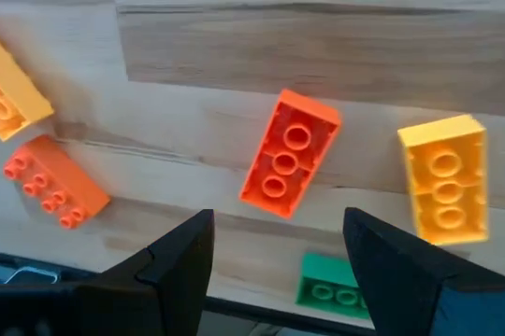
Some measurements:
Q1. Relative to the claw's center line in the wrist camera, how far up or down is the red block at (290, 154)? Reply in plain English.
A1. The gripper's vertical error to the red block at (290, 154), expressed in its own frame, is 11 millimetres up.

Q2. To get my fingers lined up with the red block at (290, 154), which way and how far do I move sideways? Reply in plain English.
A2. The left-right offset of the red block at (290, 154) with respect to the end effector is 8 millimetres right.

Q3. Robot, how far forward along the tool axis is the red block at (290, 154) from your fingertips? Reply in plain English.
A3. Looking down the gripper's axis, the fingertips are behind the red block at (290, 154) by 45 millimetres.

